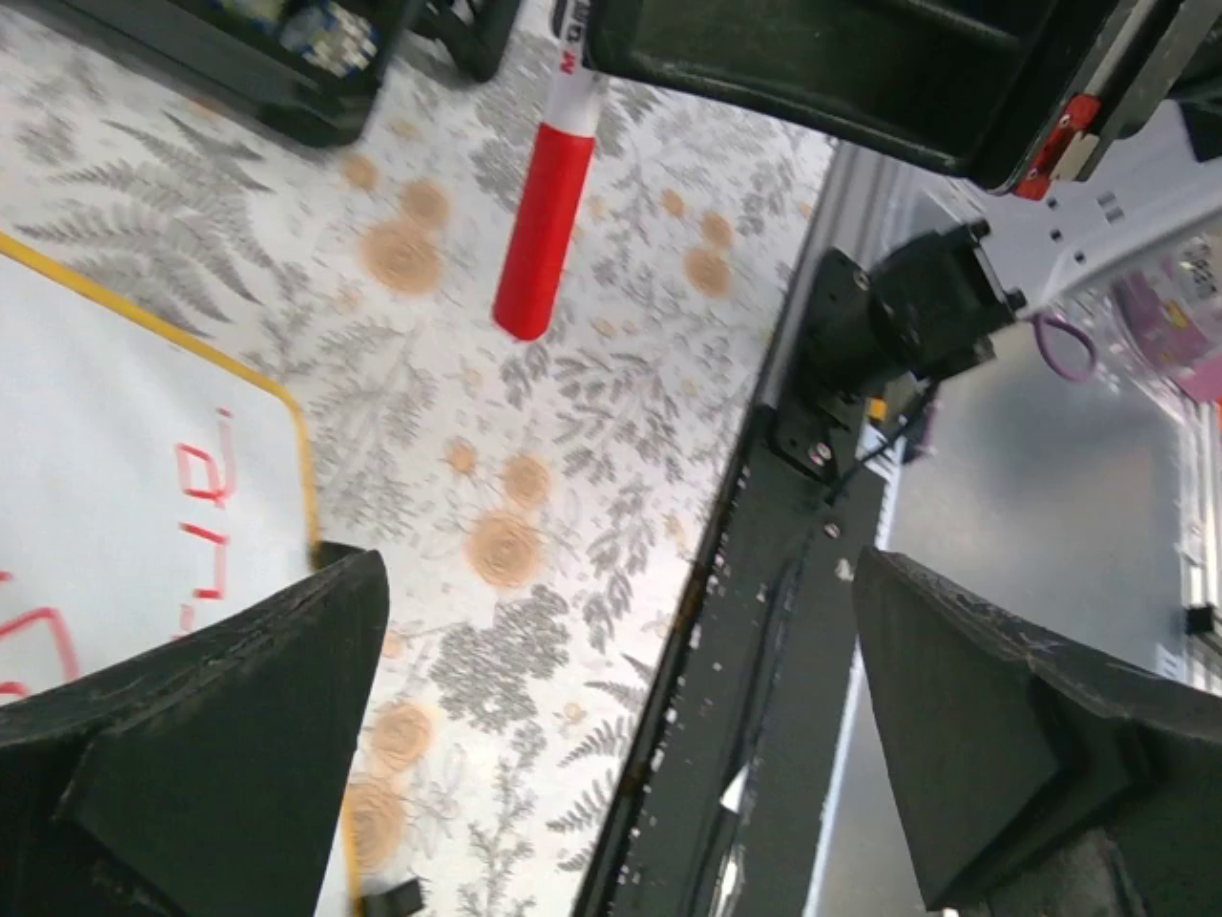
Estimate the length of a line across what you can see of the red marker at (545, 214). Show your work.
Real size ≈ 5.3 cm
Endpoints: (517, 336), (582, 63)
Apparent size = sqrt((582 - 517)^2 + (336 - 63)^2) = 281 px
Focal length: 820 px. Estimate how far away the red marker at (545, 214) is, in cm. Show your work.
Depth = focal length * real size / apparent size = 820 * 5.3 / 281 = 15.5 cm
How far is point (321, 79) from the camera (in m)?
0.404
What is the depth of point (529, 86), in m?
0.545
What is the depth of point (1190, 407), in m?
0.922
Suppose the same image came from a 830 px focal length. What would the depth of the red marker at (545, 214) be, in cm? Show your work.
Depth = focal length * real size / apparent size = 830 * 5.3 / 281 = 15.7 cm
